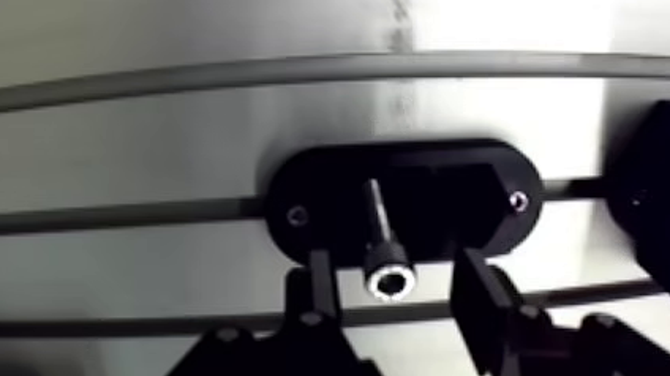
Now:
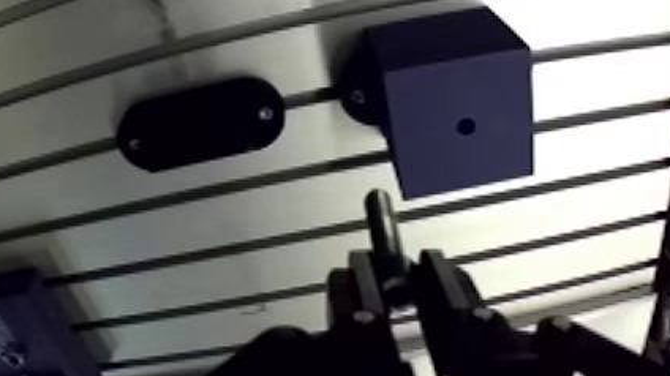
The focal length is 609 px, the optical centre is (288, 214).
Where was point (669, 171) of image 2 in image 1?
out of view
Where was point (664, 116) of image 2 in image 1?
out of view
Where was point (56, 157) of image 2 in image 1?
[136, 215]
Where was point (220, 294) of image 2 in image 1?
out of view
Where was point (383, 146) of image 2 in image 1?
[631, 275]
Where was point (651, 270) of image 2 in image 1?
out of view
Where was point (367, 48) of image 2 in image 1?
out of view
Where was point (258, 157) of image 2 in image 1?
hidden
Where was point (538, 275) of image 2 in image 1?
out of view
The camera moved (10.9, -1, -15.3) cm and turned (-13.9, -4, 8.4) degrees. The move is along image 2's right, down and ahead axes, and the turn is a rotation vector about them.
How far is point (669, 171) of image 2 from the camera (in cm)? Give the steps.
Match in image 1: out of view, so can't triangulate
Estimated depth: about 39.2 cm
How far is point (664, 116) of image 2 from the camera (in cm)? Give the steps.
Match in image 1: out of view, so can't triangulate
Estimated depth: about 36.5 cm
